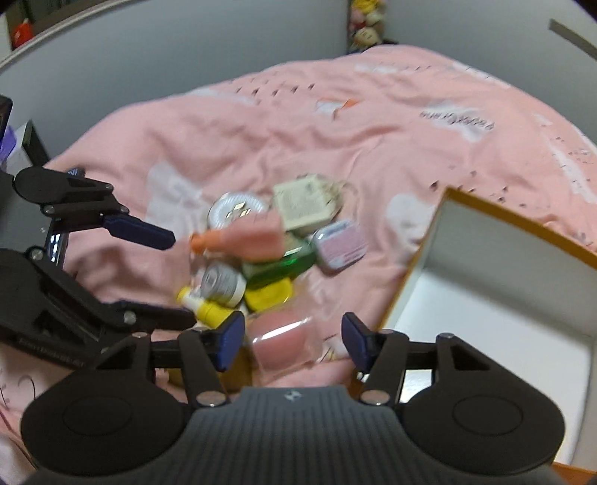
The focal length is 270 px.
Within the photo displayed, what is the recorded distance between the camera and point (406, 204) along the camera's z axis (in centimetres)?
33.2

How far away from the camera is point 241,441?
0.04 meters

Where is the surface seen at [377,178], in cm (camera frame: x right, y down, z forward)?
(11.3, -9.8, 35.8)

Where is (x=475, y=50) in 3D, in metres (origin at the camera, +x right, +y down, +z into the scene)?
(1.252, -1.390, 1.239)

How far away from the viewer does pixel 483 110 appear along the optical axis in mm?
462

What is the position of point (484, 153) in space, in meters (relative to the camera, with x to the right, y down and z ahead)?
(0.371, -0.191, 0.428)

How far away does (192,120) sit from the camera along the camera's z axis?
0.34 metres

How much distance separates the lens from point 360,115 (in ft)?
1.56

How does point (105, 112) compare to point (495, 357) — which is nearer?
point (495, 357)

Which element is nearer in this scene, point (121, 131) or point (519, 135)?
point (121, 131)

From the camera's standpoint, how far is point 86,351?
96 mm

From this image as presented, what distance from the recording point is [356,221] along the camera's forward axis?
13.23 inches

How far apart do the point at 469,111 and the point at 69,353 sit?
72.4 centimetres

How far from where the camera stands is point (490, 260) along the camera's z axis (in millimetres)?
261

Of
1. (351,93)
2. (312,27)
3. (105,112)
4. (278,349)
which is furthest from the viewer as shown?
(312,27)

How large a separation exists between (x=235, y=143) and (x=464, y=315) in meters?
0.37

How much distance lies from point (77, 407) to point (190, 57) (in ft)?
4.90

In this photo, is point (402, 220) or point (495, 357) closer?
point (495, 357)

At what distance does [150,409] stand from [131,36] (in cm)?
138.6

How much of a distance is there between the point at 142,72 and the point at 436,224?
1.33 meters

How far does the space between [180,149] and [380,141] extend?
302mm

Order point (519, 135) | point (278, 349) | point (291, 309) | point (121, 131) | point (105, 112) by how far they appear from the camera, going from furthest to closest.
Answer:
point (105, 112) → point (519, 135) → point (121, 131) → point (291, 309) → point (278, 349)

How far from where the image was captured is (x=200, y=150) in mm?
342
